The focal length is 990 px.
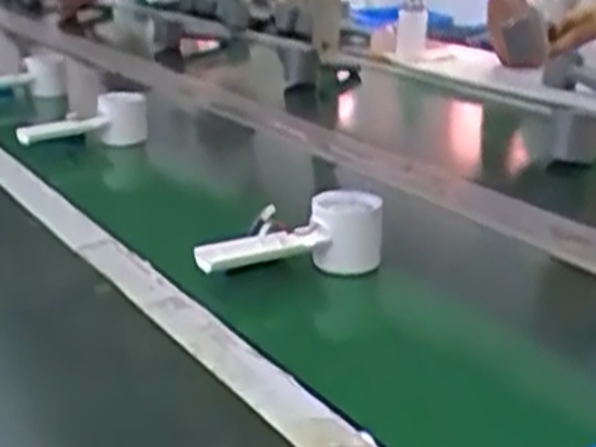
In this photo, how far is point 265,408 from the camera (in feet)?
1.878

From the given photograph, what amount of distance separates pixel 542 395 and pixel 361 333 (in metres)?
0.695

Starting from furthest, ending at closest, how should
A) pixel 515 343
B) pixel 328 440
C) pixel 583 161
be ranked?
pixel 515 343 > pixel 583 161 > pixel 328 440

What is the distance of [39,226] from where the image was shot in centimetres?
86.4

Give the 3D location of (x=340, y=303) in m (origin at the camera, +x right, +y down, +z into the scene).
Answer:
(0.036, 0.066, 0.820)

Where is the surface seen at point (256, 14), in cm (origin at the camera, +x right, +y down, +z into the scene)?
(-8.3, -42.0, 198.8)

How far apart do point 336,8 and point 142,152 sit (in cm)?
64.2

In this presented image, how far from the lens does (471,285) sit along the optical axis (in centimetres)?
128.5

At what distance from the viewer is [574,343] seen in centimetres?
141.3

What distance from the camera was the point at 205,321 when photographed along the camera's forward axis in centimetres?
69.1

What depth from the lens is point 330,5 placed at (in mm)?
1678

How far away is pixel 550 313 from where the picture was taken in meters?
1.383

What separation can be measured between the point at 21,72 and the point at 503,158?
79.2cm

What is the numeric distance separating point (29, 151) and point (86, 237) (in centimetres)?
25.5

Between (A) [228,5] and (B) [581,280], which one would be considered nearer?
(B) [581,280]

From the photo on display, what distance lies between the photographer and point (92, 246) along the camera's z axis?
2.723 ft

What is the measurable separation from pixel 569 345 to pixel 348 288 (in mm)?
701

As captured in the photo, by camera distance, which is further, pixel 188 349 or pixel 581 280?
pixel 581 280

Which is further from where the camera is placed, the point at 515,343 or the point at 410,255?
the point at 515,343

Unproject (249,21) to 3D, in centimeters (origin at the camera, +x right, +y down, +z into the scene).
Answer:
(-9.8, -40.2, 197.5)

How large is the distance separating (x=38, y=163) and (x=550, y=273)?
0.687 metres

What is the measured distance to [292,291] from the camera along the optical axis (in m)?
0.802

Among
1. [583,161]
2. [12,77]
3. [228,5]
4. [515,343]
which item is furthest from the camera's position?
[228,5]
